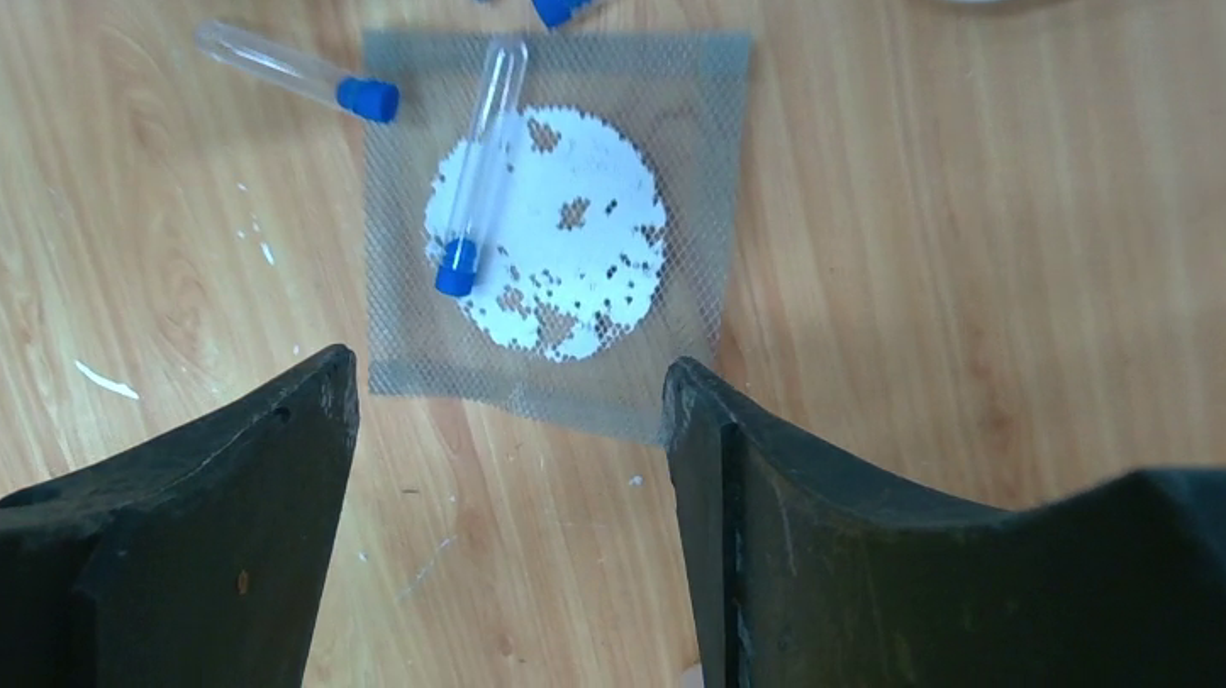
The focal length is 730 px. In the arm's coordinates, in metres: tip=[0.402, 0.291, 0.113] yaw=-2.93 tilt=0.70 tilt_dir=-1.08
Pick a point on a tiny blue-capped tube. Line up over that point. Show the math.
Tiny blue-capped tube: pixel (297, 70)
Going straight down, the gripper lands at: (586, 276)
Gap right in the image ≈ -0.104 m
Gap up in the image ≈ 0.068 m
Image right, in the arm's axes = (cos(yaw), sin(yaw)) = (cos(-2.93), sin(-2.93)) = (-0.978, -0.210)
Image up, in the arm's axes = (-sin(yaw), cos(yaw)) = (0.210, -0.978)
Move = gap right × image right + gap up × image up = -0.104 × (-0.978, -0.210) + 0.068 × (0.210, -0.978) = (0.116, -0.045) m
New position = tip + move = (0.402, 0.291) + (0.116, -0.045) = (0.518, 0.246) m
Length of the move = √(0.116² + (-0.045)²) = 0.124 m
Lined up before the move (within 0.02 m)? 0.124 ≥ 0.02, so no
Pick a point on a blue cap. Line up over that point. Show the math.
Blue cap: pixel (367, 95)
Going straight down, the gripper lands at: (586, 276)
Gap right in the image ≈ -0.067 m
Gap up in the image ≈ 0.058 m
Image right, in the arm's axes = (cos(yaw), sin(yaw)) = (cos(-2.93), sin(-2.93)) = (-0.978, -0.210)
Image up, in the arm's axes = (-sin(yaw), cos(yaw)) = (0.210, -0.978)
Move = gap right × image right + gap up × image up = -0.067 × (-0.978, -0.210) + 0.058 × (0.210, -0.978) = (0.078, -0.043) m
New position = tip + move = (0.402, 0.291) + (0.078, -0.043) = (0.480, 0.248) m
Length of the move = √(0.078² + (-0.043)²) = 0.089 m
Lined up before the move (within 0.02 m)? 0.089 ≥ 0.02, so no
